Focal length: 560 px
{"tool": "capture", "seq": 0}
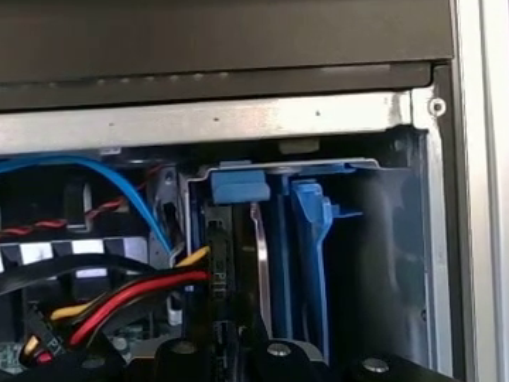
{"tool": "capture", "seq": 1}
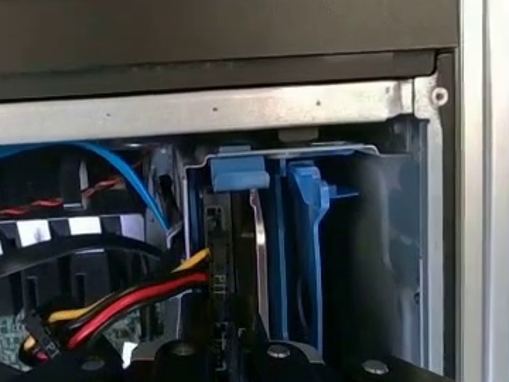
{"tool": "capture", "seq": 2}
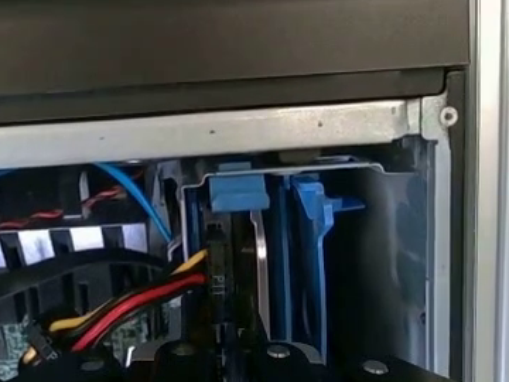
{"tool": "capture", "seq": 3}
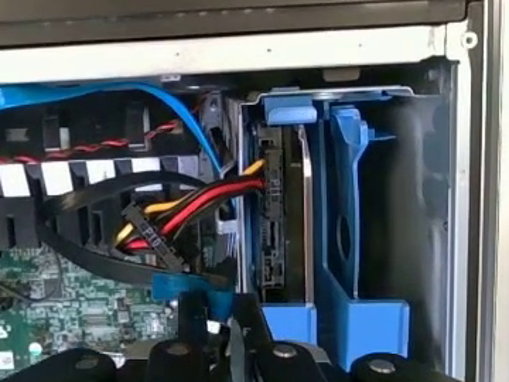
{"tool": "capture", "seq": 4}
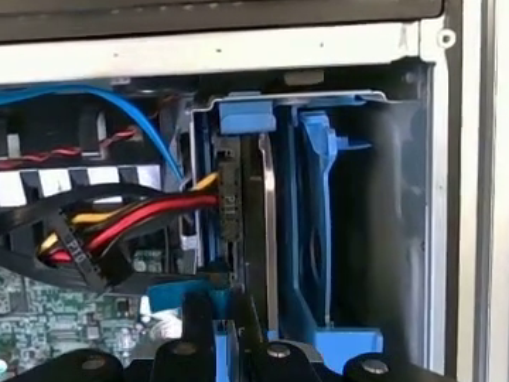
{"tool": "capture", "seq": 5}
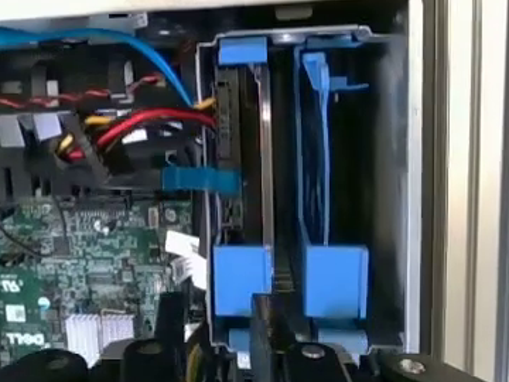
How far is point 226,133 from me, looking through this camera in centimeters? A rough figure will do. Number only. 19
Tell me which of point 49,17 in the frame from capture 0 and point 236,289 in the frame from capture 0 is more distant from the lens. point 236,289 in the frame from capture 0
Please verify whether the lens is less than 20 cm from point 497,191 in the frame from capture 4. No
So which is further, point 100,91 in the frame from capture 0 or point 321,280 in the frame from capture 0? point 321,280 in the frame from capture 0
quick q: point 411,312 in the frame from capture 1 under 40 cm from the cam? Yes
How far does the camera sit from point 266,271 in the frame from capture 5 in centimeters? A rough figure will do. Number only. 20
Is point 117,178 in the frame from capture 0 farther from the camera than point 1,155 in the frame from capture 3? No
